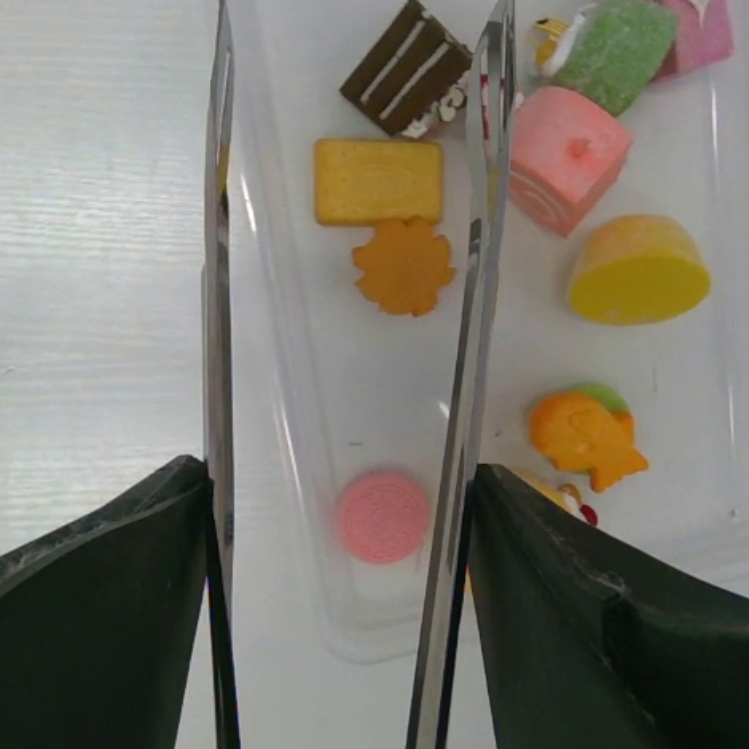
> Is the yellow block located at [380, 176]'s width under 2 inches? Answer yes or no.
yes
> How long does the yellow block located at [380, 176] measure from end to end? Answer in a sentence.
In the real world, the longest dimension of the yellow block located at [380, 176] is about 2.2 inches.
